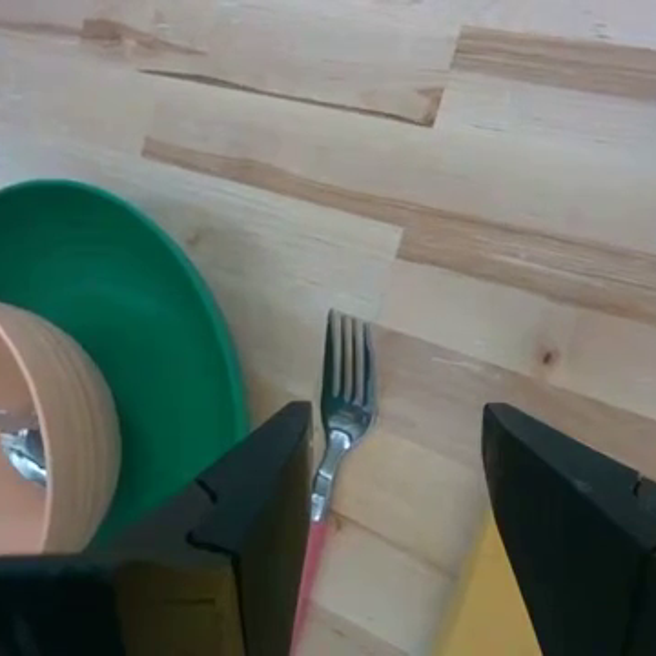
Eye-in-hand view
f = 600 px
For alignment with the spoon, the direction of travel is left.
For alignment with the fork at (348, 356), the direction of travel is left.
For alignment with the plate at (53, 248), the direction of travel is left.
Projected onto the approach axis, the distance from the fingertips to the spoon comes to 17.7 cm.
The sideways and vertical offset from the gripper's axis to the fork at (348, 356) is 1.4 cm left and 5.1 cm down.
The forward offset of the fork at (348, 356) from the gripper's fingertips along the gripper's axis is 15.2 cm.
